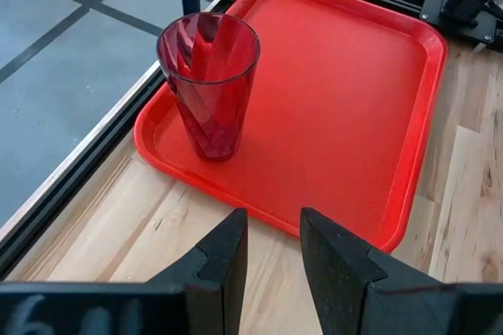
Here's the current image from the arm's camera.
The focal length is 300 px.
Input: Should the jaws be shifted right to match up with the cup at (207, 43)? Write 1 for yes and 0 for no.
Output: 0
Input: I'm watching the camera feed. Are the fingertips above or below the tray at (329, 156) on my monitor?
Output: below
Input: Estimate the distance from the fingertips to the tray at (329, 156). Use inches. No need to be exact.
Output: 12 in
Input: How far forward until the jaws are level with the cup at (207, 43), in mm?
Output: 229 mm
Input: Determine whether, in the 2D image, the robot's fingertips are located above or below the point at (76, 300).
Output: above
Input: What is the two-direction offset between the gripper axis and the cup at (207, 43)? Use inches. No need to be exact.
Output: left by 2 in / up by 3 in
